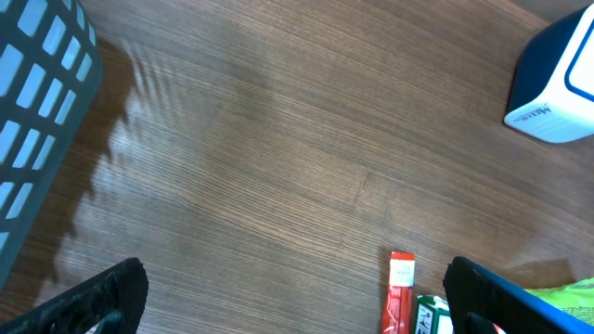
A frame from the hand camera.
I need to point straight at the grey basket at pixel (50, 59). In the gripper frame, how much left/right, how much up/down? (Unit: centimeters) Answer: left by 15.7 cm; up by 5.0 cm
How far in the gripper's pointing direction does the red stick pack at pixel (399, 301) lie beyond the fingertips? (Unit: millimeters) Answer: roughly 140 mm
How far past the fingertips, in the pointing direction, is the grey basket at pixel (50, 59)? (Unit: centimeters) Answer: roughly 12.9 cm
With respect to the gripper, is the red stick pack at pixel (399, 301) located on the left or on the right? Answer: right
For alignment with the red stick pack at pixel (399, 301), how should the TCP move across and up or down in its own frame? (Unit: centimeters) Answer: right by 10.2 cm; down by 17.9 cm
